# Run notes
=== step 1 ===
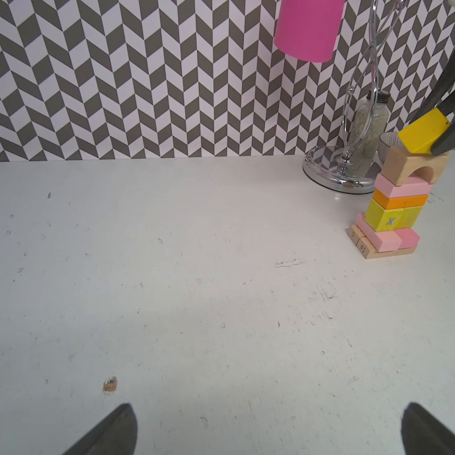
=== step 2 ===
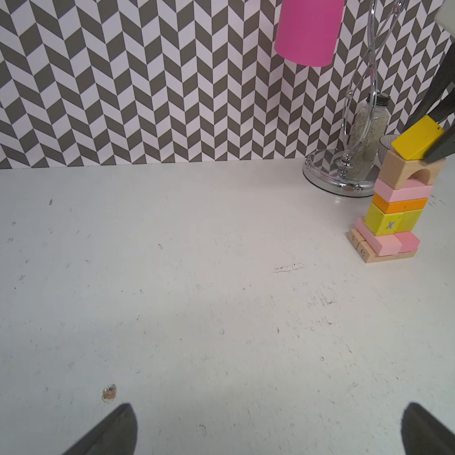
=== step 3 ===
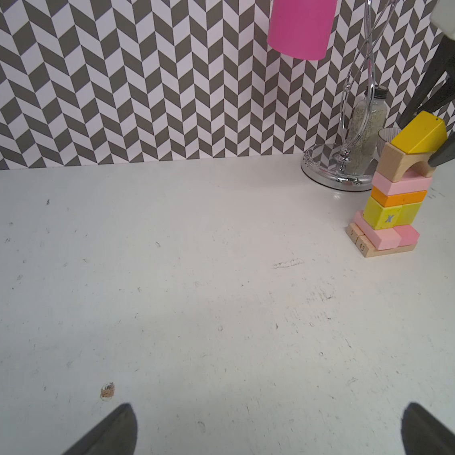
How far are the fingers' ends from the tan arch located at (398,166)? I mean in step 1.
around 29.2 cm

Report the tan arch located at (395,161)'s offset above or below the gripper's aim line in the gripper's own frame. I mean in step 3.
5.0 cm up

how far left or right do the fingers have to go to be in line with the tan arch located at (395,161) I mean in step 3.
14.4 cm to the right

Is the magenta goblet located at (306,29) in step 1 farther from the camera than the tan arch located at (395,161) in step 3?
yes

